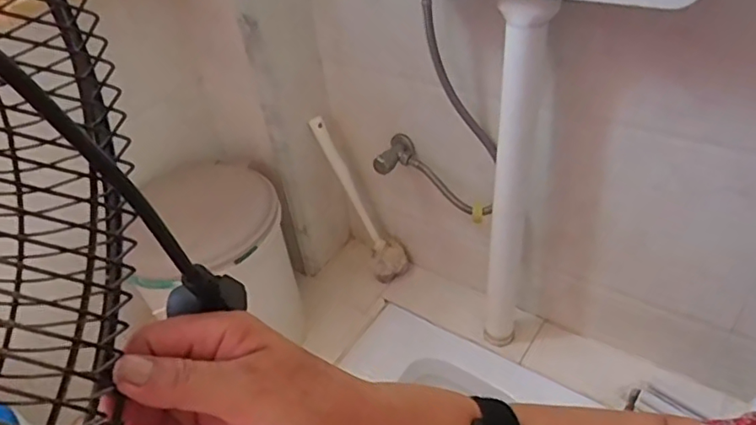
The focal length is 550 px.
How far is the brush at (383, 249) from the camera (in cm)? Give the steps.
Edges: (320, 116), (392, 280)
True size across the view ~ 35.6 cm
Size in the image = sqrt((392 - 320)**2 + (280 - 116)**2) = 179 px
Depth = focal length * true size / size in the image = 550 * 35.6 / 179 = 109.4 cm
